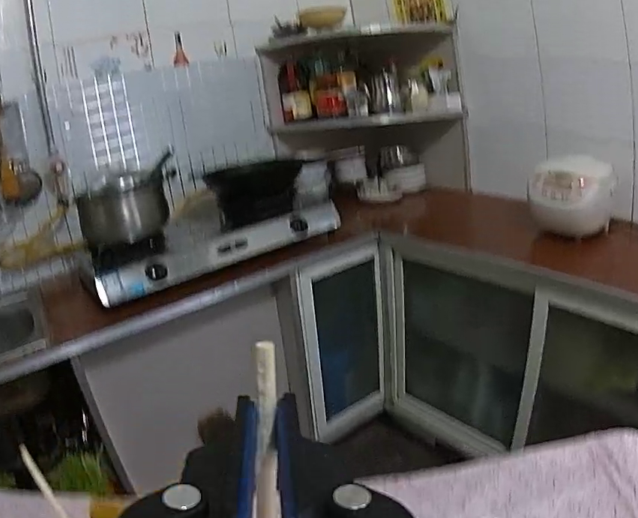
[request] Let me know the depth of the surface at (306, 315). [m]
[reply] 1.26
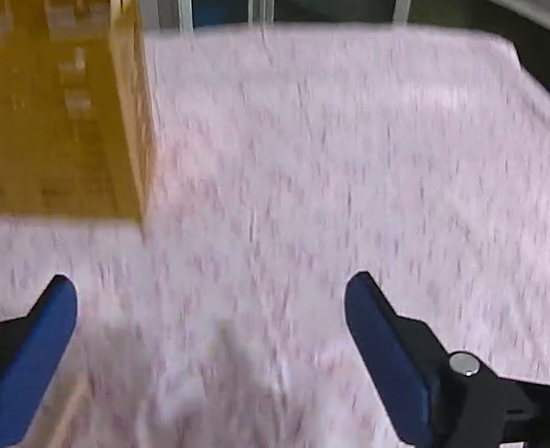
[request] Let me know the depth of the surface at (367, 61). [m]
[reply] 0.40
